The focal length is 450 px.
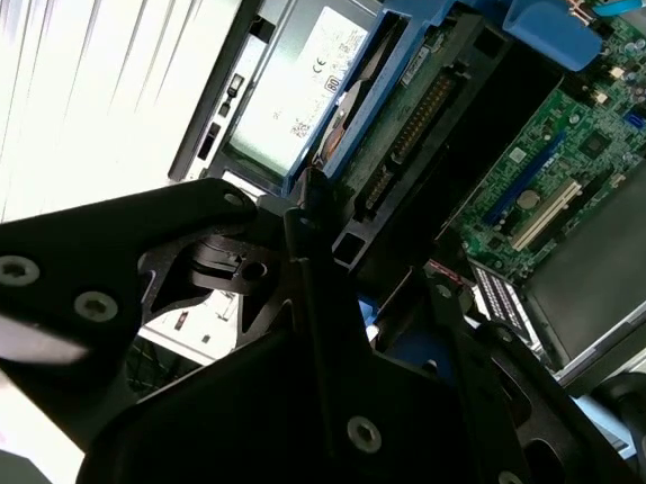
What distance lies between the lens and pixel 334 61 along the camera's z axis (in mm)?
265

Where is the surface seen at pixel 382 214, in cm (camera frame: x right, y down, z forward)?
(1.7, -0.8, 12.9)

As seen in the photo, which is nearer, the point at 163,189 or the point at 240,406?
the point at 240,406

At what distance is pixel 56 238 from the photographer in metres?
0.077

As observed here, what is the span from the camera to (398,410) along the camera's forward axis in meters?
0.075

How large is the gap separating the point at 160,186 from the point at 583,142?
43.0cm

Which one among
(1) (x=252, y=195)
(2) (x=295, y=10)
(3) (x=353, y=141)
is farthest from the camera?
(1) (x=252, y=195)

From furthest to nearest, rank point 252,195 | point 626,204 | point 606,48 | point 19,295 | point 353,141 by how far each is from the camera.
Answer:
1. point 626,204
2. point 606,48
3. point 252,195
4. point 353,141
5. point 19,295

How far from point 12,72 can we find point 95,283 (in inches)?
19.53

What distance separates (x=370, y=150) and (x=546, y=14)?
0.059m

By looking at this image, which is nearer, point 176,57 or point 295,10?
point 295,10

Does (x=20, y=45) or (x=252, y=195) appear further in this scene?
(x=20, y=45)

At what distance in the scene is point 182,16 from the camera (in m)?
0.408

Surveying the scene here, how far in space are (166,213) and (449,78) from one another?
77 mm

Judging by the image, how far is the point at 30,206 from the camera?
52.0 cm

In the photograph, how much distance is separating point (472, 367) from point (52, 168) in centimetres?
53.2

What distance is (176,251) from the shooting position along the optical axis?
9.5cm

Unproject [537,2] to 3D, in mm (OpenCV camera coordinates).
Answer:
(48, -54, 100)

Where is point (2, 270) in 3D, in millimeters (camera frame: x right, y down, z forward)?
(-49, 4, 67)

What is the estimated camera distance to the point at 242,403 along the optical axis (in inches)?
2.74

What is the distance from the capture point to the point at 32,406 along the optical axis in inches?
2.49

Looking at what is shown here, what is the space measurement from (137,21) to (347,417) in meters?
0.452

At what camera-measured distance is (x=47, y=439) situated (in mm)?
64
